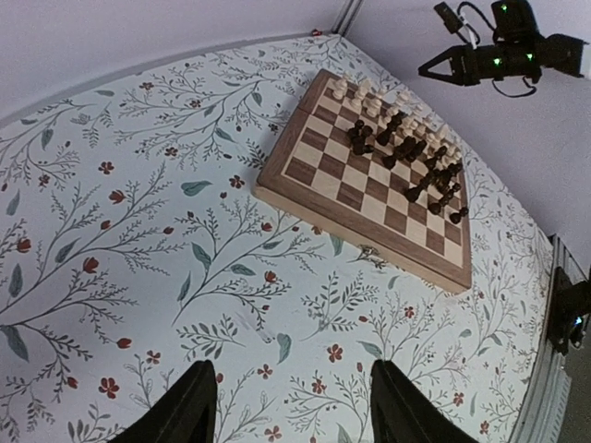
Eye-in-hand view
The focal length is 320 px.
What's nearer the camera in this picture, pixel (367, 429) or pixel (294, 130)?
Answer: pixel (367, 429)
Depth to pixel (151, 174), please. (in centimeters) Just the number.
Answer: 30.1
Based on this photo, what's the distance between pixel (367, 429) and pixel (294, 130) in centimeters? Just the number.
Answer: 33.4
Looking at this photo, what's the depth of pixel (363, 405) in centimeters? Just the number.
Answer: 25.0
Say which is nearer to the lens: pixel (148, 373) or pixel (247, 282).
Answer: pixel (148, 373)
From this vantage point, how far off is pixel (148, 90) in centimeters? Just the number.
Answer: 36.0
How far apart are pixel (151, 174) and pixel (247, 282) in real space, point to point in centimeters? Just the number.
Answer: 14.8
